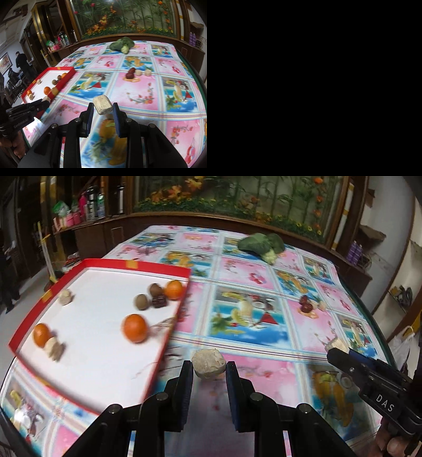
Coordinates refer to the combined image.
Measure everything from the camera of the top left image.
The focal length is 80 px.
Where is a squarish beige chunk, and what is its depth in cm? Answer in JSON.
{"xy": [102, 106], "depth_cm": 10.8}
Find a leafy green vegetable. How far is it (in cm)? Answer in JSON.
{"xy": [122, 45], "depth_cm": 35.5}
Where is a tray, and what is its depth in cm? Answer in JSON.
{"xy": [62, 82], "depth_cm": 27.3}
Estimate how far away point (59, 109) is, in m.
0.200
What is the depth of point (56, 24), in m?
1.409
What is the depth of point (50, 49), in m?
1.582
